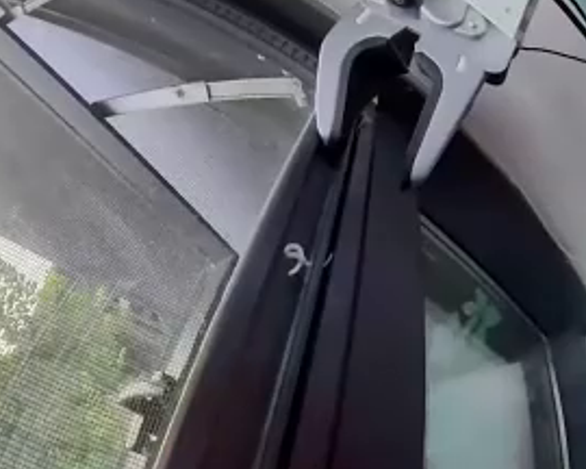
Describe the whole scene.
A light grey gripper with two curved fingers is at the top of the view, above a dark frame that runs down the middle. A small, white, curly piece of something rests on the frame. To the left is a mesh screen with greenery visible through it and a pale metal arm above, and to the right is a pane of glass with a dark border.
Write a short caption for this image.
Gripper over a dark window frame
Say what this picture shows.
A two-fingered gripper reaches toward a dark window frame, with a small white curled piece lying on the frame and a mesh screen to the left.
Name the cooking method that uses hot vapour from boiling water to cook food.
Steaming
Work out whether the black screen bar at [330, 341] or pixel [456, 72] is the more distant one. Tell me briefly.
For the black screen bar at [330, 341] versus pixel [456, 72], the deeper object is pixel [456, 72].
